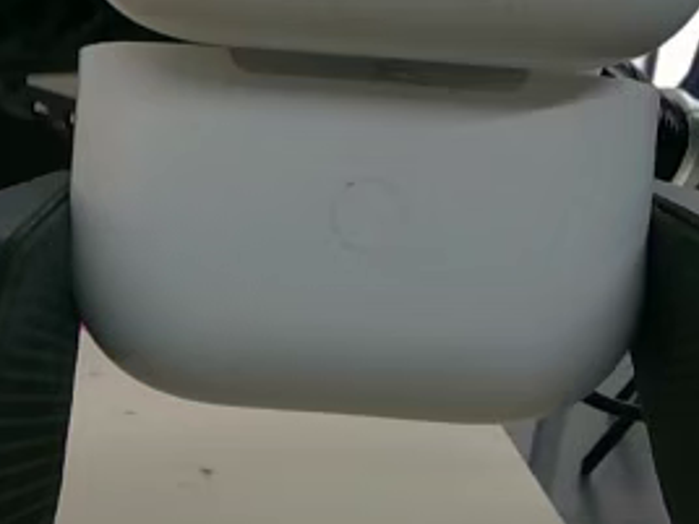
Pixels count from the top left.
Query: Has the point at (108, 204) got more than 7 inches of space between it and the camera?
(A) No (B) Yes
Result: (A)
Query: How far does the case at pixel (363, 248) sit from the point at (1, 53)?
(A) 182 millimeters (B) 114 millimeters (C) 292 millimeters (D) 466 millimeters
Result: (B)
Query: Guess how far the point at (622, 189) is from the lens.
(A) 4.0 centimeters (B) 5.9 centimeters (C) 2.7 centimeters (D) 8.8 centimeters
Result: (D)
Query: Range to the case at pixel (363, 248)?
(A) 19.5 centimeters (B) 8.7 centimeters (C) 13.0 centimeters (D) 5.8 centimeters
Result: (B)
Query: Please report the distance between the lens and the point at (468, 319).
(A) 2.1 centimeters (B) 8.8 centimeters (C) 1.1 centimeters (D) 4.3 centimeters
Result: (B)
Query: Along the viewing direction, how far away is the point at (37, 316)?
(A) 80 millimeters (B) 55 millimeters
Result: (A)
